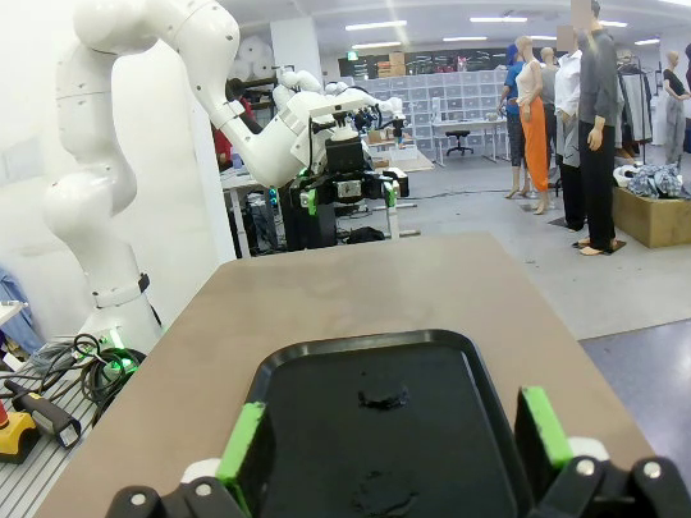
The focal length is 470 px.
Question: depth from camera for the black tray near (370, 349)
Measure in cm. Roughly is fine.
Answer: Around 55 cm

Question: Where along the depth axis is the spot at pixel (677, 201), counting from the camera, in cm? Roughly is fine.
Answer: Around 281 cm

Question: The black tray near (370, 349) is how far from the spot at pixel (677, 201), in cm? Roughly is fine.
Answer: Around 334 cm

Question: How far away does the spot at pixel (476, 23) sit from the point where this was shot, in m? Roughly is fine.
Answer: Around 5.25 m

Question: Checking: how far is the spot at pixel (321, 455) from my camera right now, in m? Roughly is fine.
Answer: Around 0.39 m

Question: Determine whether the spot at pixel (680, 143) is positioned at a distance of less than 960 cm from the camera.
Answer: Yes

